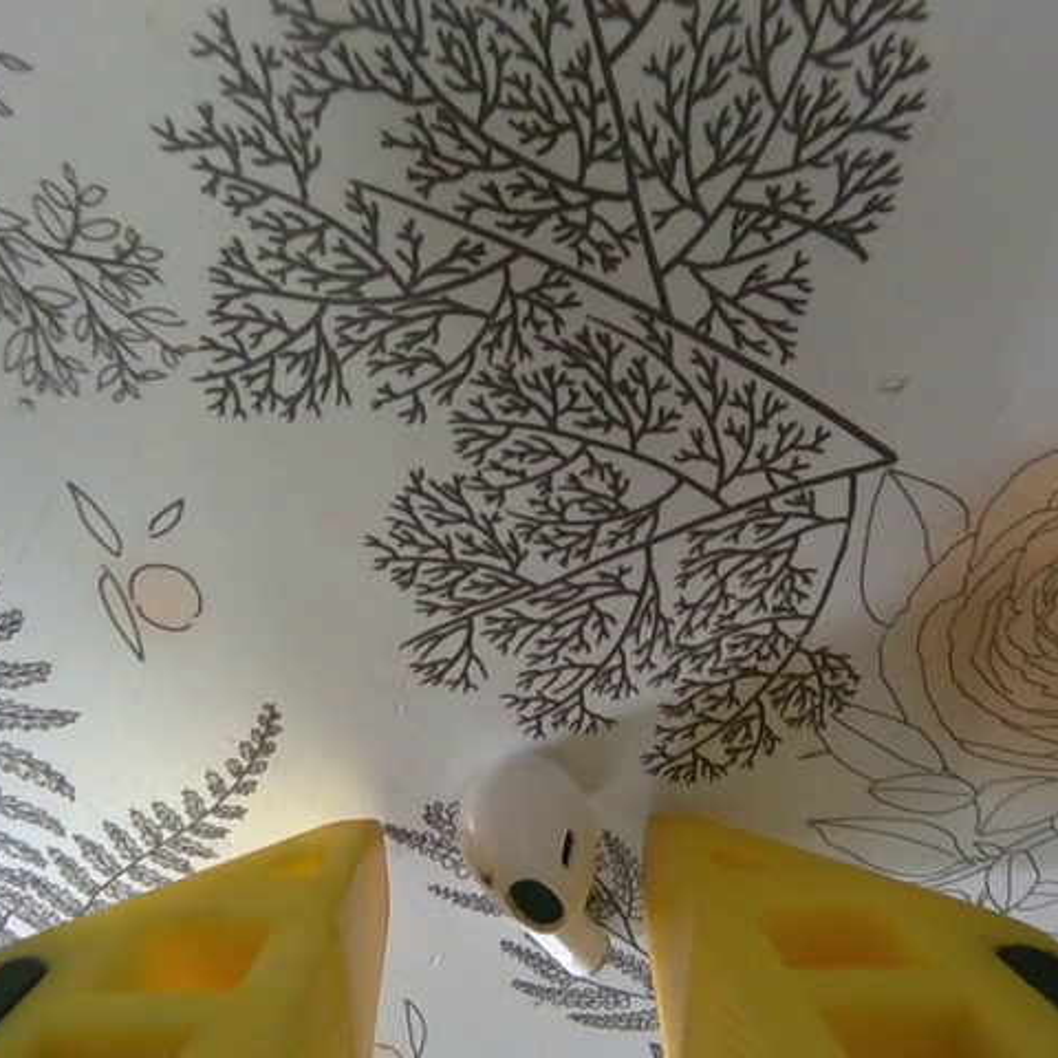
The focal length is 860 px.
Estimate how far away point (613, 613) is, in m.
0.082
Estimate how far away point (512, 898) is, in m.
0.087
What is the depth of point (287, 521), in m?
0.079
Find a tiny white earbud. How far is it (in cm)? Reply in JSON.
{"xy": [525, 816], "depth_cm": 8.7}
